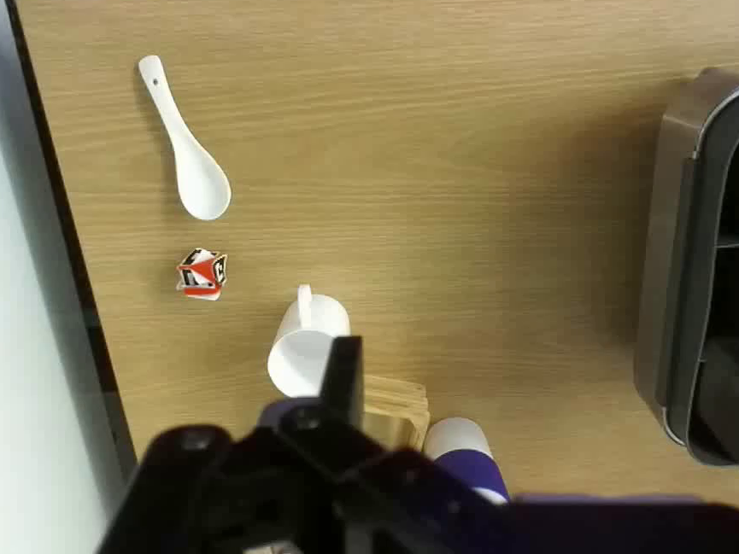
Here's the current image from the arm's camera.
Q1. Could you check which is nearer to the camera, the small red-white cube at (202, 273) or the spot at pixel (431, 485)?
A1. spot at pixel (431, 485)

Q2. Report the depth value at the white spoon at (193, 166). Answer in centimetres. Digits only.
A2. 55.7

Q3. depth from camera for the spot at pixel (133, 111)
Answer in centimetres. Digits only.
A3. 54.8

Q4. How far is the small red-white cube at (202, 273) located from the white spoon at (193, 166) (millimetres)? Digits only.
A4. 94

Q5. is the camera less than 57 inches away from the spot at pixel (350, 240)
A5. yes

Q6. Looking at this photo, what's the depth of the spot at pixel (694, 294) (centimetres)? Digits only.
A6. 46.6

